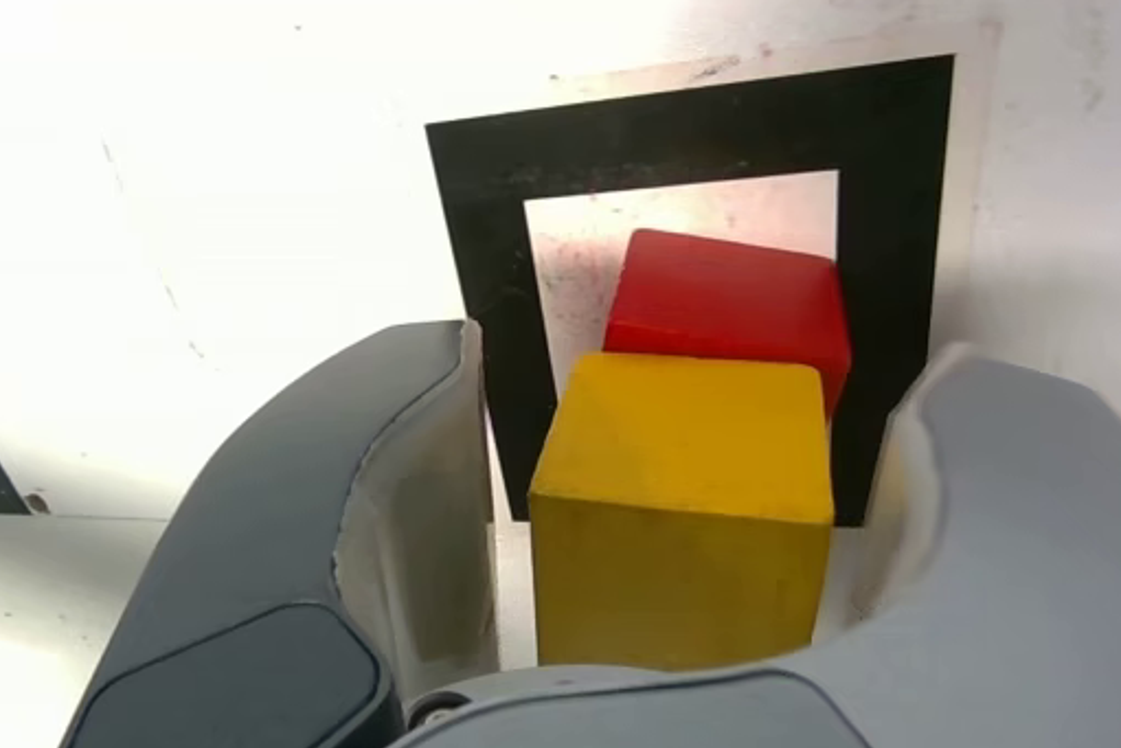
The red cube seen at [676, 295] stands 3.8 centimetres high.
